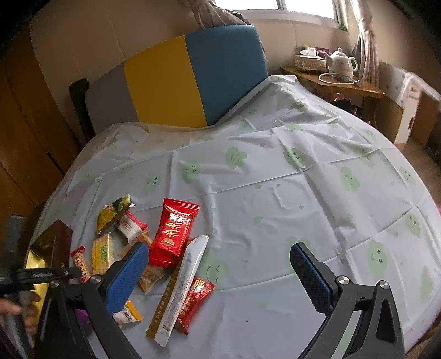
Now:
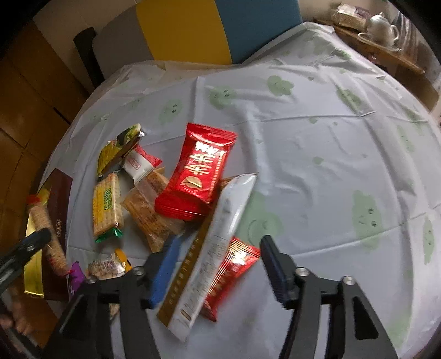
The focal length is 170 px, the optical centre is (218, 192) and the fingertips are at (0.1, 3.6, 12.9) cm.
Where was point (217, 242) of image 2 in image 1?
[184, 280]
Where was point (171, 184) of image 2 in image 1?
[154, 243]
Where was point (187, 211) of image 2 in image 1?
[165, 261]
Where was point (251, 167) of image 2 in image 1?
[208, 229]
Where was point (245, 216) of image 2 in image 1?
[203, 264]
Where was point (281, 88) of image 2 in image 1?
[236, 160]
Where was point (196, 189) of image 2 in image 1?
[170, 246]
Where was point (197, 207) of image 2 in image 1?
[171, 258]
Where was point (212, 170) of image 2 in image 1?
[181, 233]
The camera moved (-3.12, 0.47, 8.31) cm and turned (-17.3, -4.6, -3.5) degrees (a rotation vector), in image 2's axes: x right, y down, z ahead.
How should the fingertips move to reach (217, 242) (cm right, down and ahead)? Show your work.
Match in image 1: (184, 280)
Lens distortion: too large to triangulate
Depth: about 13.9 cm
Right of the camera = (x - centre x) * depth / focal length = (217 - 218) * 13.9 / 170 = -0.1 cm
Down from the camera = (y - centre y) * depth / focal length = (242 - 192) * 13.9 / 170 = 4.1 cm
Offset = (right, down, depth) - fingertips = (-0.1, 4.1, 13.9) - (0.1, 3.6, 12.9) = (-0.2, 0.5, 1.0) cm
Between the fingers? maybe
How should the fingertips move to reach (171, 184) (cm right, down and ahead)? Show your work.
Match in image 1: (154, 243)
Lens distortion: small
Corrected for the turn = (154, 243) rotated by (17.3, 4.6, 3.5) degrees = (170, 186)
Disparity in y = 186 - 184 = 2 px, too small to triangulate
Depth: about 16.5 cm
Right of the camera: about -4.8 cm
Down from the camera: about -0.9 cm
Offset = (right, down, depth) - fingertips = (-4.8, -0.9, 16.5) - (0.1, 3.6, 12.9) = (-4.9, -4.5, 3.6) cm
Between the fingers? no
